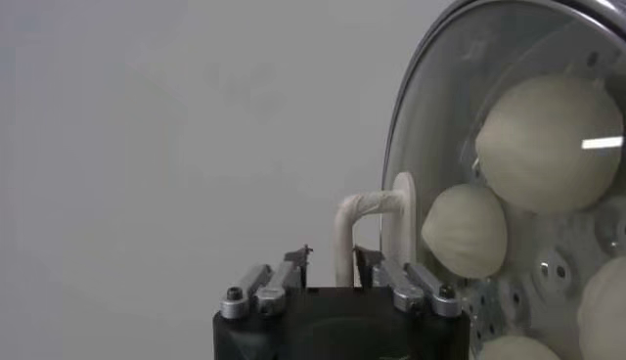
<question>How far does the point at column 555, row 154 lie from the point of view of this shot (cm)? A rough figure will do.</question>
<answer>Maybe 16 cm.</answer>
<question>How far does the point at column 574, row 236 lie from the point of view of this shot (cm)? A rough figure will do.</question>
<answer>Maybe 19 cm.</answer>
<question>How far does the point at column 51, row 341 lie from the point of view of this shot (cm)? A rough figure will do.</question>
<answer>Maybe 49 cm.</answer>
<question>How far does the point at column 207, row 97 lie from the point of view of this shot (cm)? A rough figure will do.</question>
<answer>Maybe 47 cm.</answer>
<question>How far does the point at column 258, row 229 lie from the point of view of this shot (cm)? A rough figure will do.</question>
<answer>Maybe 49 cm.</answer>
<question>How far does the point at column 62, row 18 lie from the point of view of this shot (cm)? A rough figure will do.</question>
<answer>Maybe 45 cm.</answer>
